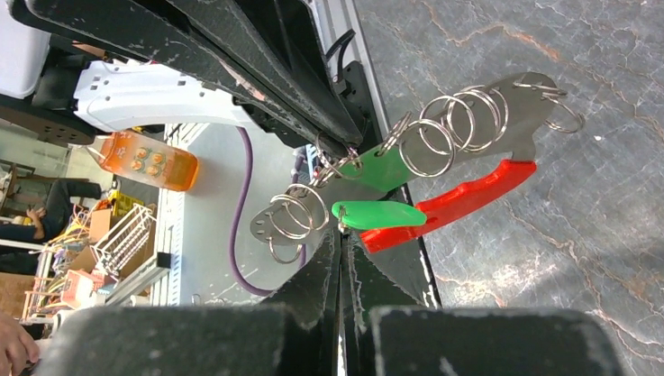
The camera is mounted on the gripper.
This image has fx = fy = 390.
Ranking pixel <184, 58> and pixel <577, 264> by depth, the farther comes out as pixel <577, 264>.
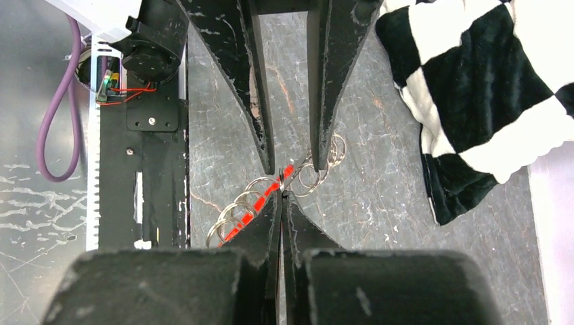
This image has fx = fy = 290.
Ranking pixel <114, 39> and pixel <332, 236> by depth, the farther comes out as pixel <332, 236>.
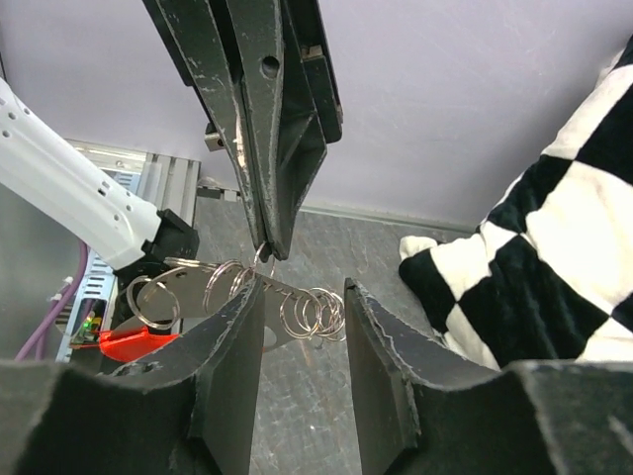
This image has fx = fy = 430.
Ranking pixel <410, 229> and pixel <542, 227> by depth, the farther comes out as pixel <410, 229>.
